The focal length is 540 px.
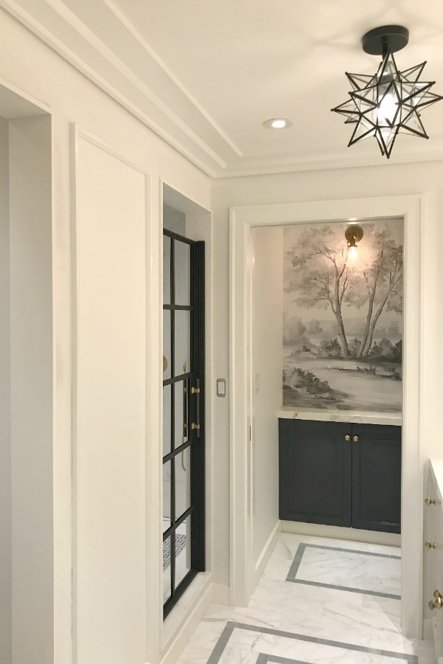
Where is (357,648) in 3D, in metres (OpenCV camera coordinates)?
(0.66, 1.53, 2.59)

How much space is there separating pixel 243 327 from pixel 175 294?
44 centimetres

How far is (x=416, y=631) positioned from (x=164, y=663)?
127 centimetres

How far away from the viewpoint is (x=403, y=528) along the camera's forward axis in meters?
2.68

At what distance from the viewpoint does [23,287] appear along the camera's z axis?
1.55 meters

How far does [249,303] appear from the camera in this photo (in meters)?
2.95

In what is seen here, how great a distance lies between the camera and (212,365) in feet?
9.73

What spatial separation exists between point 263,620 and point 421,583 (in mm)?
837

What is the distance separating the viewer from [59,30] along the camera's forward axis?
57.0 inches

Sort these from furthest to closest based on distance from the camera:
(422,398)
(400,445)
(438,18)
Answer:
1. (400,445)
2. (422,398)
3. (438,18)

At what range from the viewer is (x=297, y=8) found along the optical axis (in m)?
1.39

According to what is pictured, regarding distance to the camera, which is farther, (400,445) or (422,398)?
(400,445)

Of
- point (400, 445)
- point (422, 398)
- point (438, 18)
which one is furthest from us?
point (400, 445)

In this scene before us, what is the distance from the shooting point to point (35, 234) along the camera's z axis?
1533mm

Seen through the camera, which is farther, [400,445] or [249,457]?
[400,445]

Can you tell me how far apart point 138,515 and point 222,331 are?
1166mm

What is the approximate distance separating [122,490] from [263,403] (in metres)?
1.63

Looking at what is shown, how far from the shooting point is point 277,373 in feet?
12.9

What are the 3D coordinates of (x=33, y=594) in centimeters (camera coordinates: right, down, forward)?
(-55, 77, 157)

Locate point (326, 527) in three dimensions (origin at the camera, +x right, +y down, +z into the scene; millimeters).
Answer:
(760, 1421, 3891)

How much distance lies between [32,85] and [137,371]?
1.05 metres

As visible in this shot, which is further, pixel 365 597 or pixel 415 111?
pixel 365 597

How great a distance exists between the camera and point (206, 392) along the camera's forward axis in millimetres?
2971
